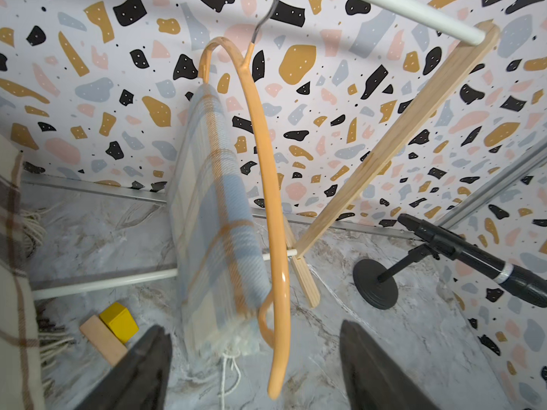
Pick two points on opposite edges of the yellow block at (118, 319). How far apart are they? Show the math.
True size ≈ 5.5 cm
Endpoints: (108, 307), (132, 335)
Size in the image = sqrt((132 - 108)^2 + (335 - 307)^2) = 37 px
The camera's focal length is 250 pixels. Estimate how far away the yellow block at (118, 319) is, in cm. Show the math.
Depth = focal length * true size / size in the image = 250 * 5.5 / 37 = 37.2 cm
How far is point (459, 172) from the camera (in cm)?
62.8
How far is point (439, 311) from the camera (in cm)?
61.3
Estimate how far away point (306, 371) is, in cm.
42.0
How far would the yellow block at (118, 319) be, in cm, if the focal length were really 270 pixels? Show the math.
Depth = focal length * true size / size in the image = 270 * 5.5 / 37 = 40.1 cm
